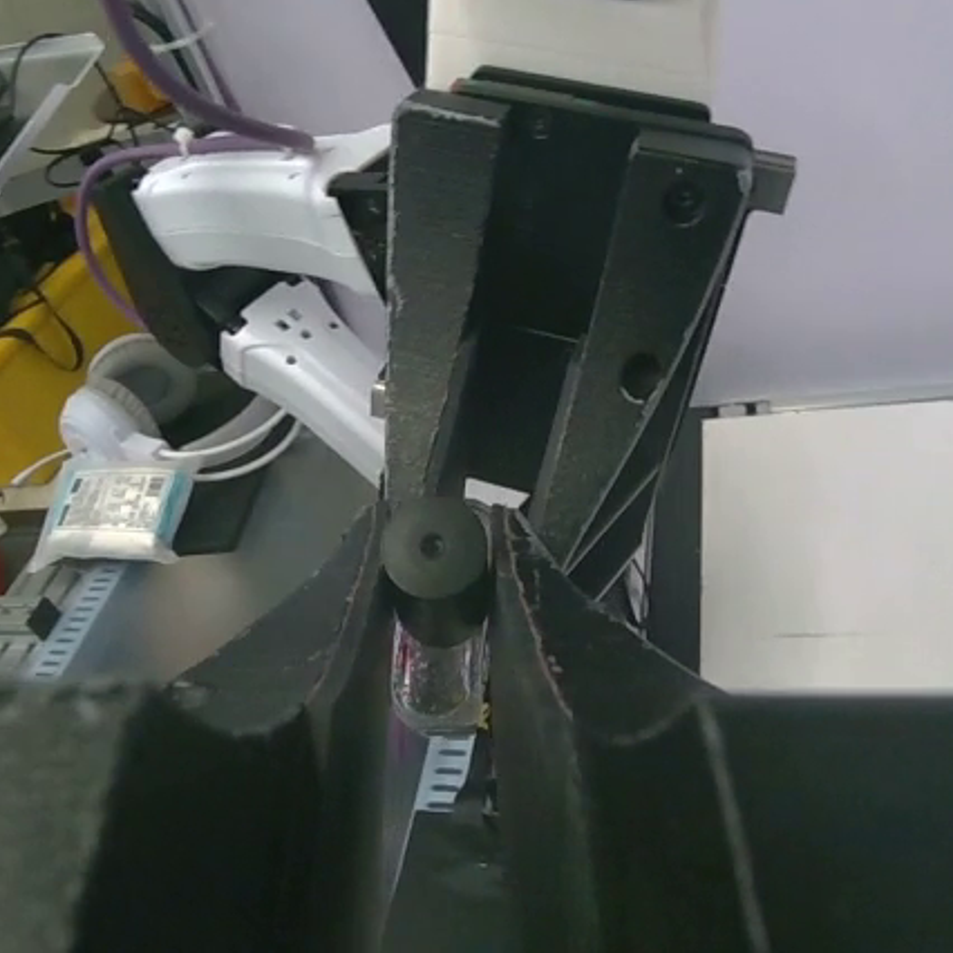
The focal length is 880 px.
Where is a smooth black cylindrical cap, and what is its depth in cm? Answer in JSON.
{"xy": [435, 540], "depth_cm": 11.8}
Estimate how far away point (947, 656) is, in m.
0.499
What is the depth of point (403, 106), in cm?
16.5
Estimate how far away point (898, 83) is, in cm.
57.5
